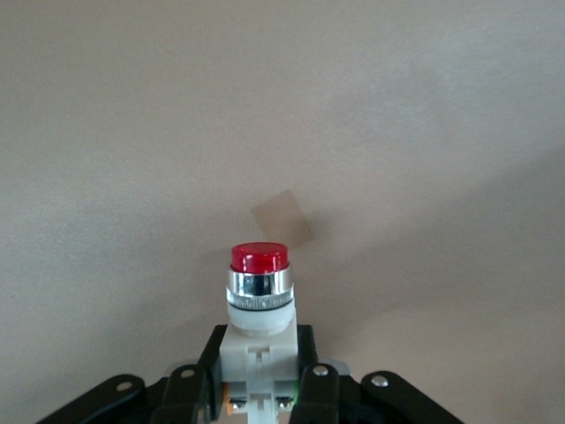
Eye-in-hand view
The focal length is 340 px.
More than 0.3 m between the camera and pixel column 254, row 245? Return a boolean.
false
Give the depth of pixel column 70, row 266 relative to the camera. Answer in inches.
approx. 7 in
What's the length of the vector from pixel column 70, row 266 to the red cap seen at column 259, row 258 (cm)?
approx. 12 cm
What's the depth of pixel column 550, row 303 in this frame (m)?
approx. 0.19 m
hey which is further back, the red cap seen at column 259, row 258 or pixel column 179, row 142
pixel column 179, row 142
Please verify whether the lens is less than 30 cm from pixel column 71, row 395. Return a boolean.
true
